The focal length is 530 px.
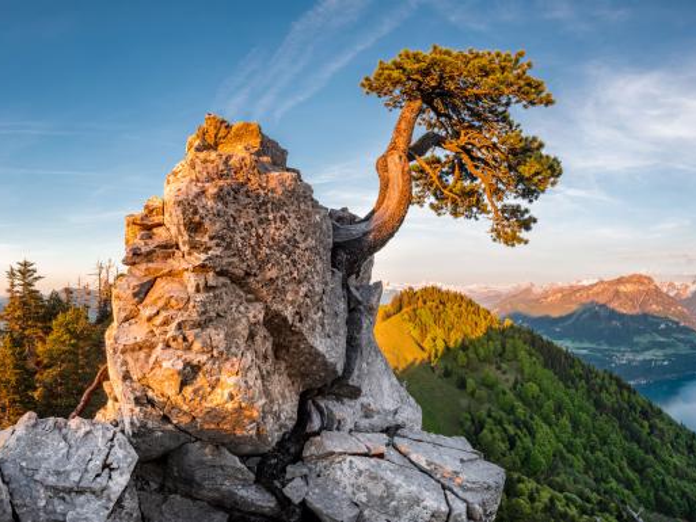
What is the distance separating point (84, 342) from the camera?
169 ft

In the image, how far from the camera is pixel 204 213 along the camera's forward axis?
14.6 metres

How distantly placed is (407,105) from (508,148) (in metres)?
4.71

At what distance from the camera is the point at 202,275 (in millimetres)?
14551

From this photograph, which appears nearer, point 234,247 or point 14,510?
point 14,510

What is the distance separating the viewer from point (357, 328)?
20015 millimetres

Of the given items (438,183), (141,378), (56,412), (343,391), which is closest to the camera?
(141,378)

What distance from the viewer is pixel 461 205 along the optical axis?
82.5ft

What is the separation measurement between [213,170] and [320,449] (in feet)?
28.8

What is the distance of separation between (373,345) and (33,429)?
11675 millimetres

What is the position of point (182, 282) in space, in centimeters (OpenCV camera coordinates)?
(-453, 59, 1498)

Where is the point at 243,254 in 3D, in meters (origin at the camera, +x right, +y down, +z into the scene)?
(-2.87, -0.19, 14.98)

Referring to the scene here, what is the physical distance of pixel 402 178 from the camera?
2193 centimetres

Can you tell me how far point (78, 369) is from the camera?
48759 millimetres

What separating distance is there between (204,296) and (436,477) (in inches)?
342

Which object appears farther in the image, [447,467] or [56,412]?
[56,412]

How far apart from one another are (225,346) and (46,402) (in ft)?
137

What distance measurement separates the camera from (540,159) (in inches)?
847

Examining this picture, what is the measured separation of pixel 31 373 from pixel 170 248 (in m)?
45.2

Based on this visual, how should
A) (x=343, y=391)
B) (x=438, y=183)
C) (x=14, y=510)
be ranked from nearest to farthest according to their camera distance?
1. (x=14, y=510)
2. (x=343, y=391)
3. (x=438, y=183)

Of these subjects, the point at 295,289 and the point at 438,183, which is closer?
the point at 295,289

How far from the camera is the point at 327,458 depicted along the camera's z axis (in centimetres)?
1597

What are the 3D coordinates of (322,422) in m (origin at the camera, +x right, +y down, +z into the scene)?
(-0.82, 5.24, 17.41)
